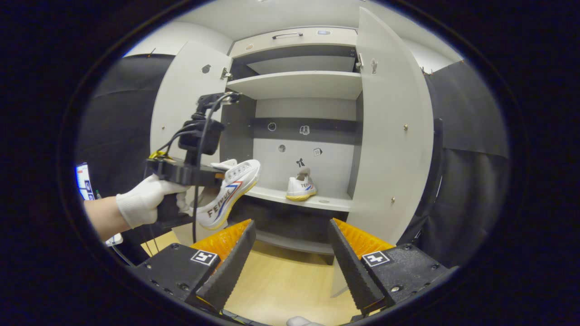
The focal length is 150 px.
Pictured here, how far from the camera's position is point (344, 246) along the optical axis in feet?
0.31

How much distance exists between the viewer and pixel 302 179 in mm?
457

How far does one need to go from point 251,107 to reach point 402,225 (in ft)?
2.42

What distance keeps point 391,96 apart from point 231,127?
0.55 metres

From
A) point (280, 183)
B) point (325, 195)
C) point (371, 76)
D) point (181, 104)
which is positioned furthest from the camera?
point (280, 183)

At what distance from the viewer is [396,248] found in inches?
2.51

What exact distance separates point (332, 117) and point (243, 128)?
1.336 ft

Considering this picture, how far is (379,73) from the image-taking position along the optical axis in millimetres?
174

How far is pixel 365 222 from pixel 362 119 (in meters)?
0.39

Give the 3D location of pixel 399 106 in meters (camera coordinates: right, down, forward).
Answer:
(0.145, -0.092, 0.136)

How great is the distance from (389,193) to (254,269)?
0.56 m

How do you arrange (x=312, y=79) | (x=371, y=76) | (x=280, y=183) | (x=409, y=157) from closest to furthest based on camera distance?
(x=409, y=157) < (x=371, y=76) < (x=312, y=79) < (x=280, y=183)

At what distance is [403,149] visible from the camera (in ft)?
0.46

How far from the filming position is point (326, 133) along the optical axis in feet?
2.02

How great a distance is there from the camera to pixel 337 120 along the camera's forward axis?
0.59 metres

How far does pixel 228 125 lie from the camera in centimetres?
51.1

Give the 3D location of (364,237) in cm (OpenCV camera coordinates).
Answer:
(6.2, 7.0, 9.9)

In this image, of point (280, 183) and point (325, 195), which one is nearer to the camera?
point (325, 195)

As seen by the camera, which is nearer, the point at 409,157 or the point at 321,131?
the point at 409,157

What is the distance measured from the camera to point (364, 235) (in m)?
0.10

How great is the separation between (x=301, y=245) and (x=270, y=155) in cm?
48.5

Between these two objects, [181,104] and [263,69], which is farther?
[263,69]

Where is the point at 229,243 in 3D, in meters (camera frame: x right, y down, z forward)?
(-0.052, 0.073, 0.096)
